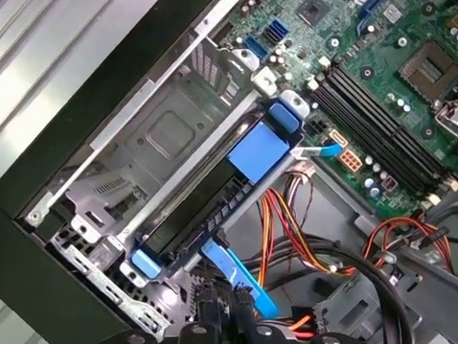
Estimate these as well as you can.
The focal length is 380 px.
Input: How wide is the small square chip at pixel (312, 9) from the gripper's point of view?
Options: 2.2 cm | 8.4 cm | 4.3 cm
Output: 2.2 cm
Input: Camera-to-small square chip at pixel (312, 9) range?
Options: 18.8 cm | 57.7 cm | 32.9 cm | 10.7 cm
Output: 32.9 cm
